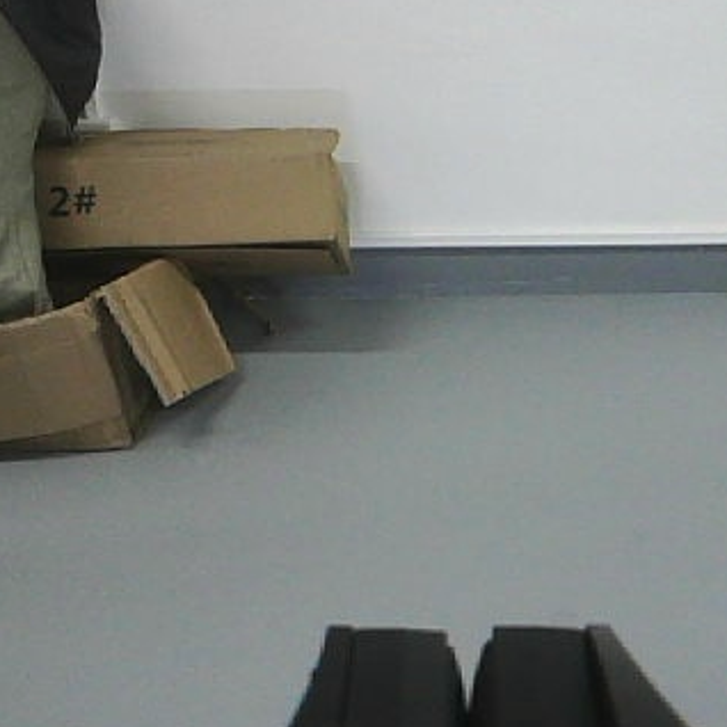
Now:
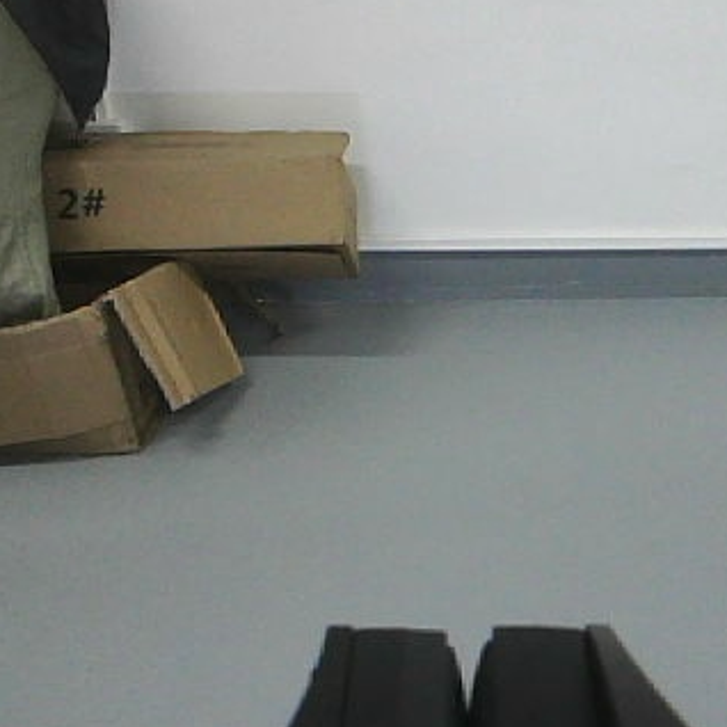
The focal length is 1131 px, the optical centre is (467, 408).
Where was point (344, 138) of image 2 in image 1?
[333, 135]
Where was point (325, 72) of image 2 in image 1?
[316, 69]
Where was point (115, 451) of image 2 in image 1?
[107, 447]
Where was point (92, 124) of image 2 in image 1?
[83, 122]
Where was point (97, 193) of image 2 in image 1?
[88, 190]
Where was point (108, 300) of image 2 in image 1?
[100, 297]
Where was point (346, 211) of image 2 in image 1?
[337, 208]
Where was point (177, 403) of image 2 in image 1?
[169, 399]
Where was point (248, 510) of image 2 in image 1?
[241, 505]
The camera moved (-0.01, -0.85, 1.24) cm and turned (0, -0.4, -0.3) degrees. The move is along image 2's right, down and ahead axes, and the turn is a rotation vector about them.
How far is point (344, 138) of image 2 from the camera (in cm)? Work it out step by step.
Match in image 1: (333, 135)
Lens distortion: small
With the camera's turn undone = (333, 135) rotated by (0, 0.4, 0.3) degrees = (342, 135)
Shift in y = 135 - 138 = -3 px, too small to triangulate
Estimated depth ≈ 202.8 cm
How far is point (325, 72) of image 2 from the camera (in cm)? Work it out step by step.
Match in image 1: (316, 69)
Lens distortion: small
With the camera's turn undone = (316, 69) rotated by (0, 0.4, 0.3) degrees = (326, 69)
Shift in y = 69 - 72 = -3 px, too small to triangulate
Estimated depth ≈ 205.1 cm
